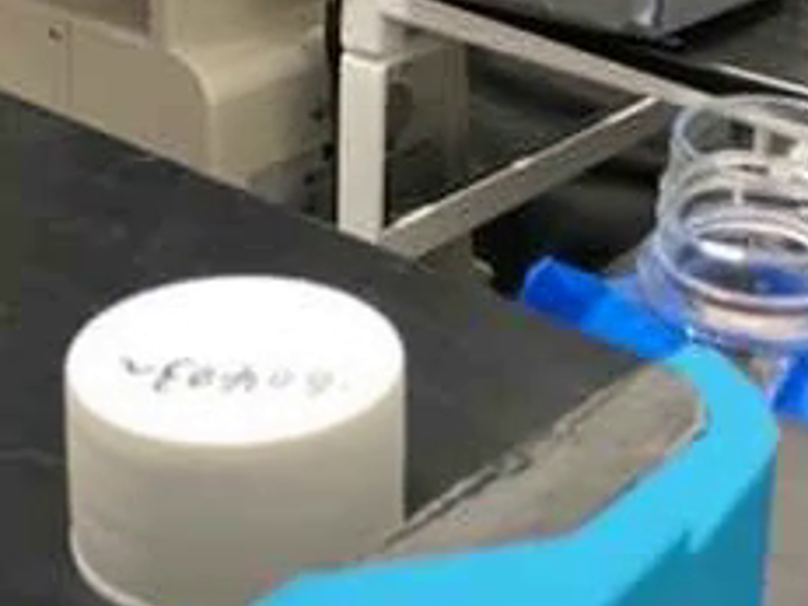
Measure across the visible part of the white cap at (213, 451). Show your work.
Real size: about 3.6 cm
Edges: (68, 451), (404, 451)
Size in pixels = 404 - 68 = 336 px
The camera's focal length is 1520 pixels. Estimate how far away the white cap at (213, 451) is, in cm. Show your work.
Distance from the camera = focal length * real size / size in pixels = 1520 * 3.6 / 336 = 16.3 cm
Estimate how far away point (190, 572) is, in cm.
16.4
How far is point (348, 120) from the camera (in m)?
0.428
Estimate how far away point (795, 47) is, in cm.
38.0
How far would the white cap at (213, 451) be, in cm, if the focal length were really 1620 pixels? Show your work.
Distance from the camera = focal length * real size / size in pixels = 1620 * 3.6 / 336 = 17.4 cm
